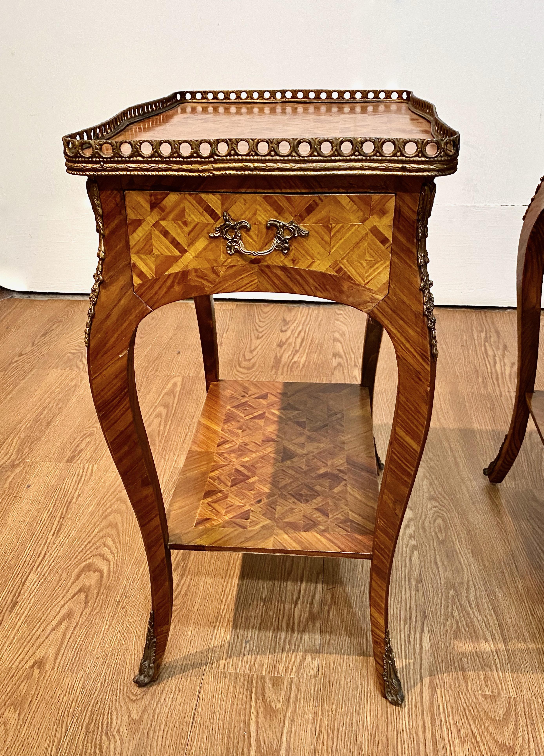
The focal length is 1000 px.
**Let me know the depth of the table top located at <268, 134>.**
About 108.0cm.

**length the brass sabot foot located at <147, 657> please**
About 9.2cm.

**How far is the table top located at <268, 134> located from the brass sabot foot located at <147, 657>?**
About 63.1cm.

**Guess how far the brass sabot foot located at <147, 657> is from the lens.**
About 121.2cm.

